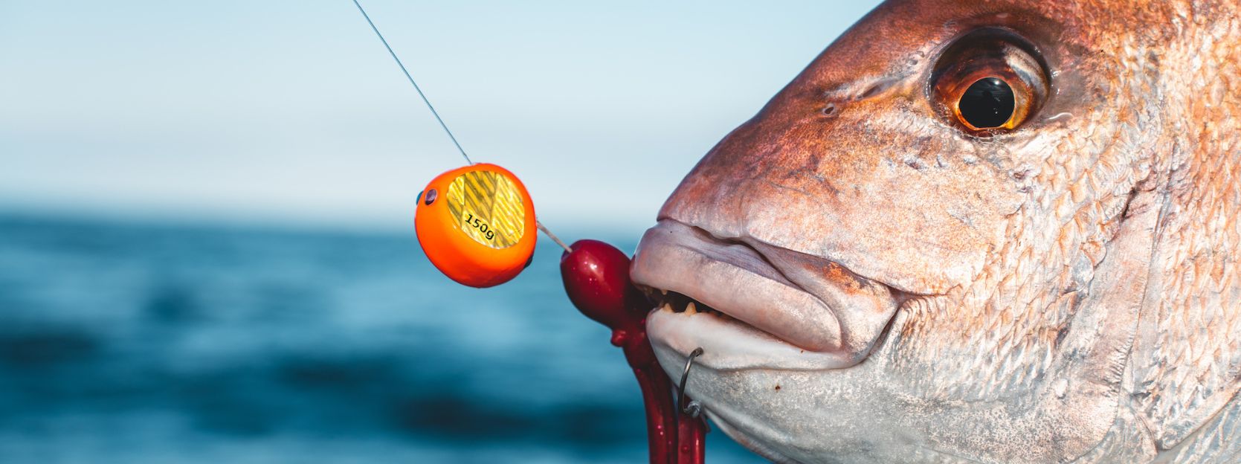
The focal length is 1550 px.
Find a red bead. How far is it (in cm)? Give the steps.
Position in the image: (601, 283)
Opposite edges: (572, 245), (632, 326)
Size in the image = sqrt((632 - 572)^2 + (326 - 245)^2) = 101 px
Actual size ≈ 2.5 cm
Distance = focal length * actual size / size in the image = 1550 * 2.5 / 101 = 38.4 cm
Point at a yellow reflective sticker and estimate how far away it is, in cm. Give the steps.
Position in the image: (488, 209)
Opposite edges: (457, 178), (519, 239)
Size in the image = sqrt((519 - 457)^2 + (239 - 178)^2) = 87 px
Actual size ≈ 2.1 cm
Distance = focal length * actual size / size in the image = 1550 * 2.1 / 87 = 37.4 cm
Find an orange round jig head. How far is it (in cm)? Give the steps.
Position in the image: (476, 224)
Opposite edges: (437, 176), (517, 274)
Size in the image = sqrt((517 - 437)^2 + (274 - 176)^2) = 127 px
Actual size ≈ 3.0 cm
Distance = focal length * actual size / size in the image = 1550 * 3.0 / 127 = 36.6 cm
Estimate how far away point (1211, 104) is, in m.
0.33
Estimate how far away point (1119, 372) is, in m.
0.33
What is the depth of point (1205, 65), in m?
0.34
